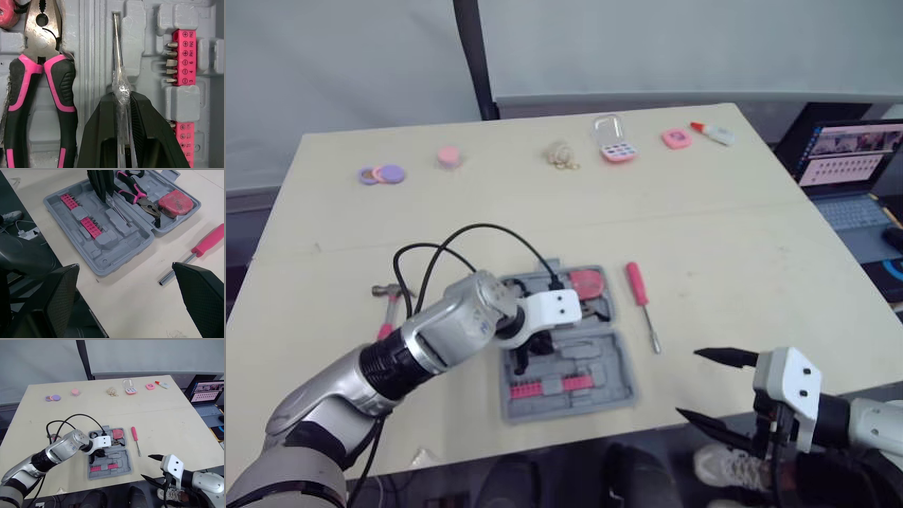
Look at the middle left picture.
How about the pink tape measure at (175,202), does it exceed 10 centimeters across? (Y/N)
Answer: N
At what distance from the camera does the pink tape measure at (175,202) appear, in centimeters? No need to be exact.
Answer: 27
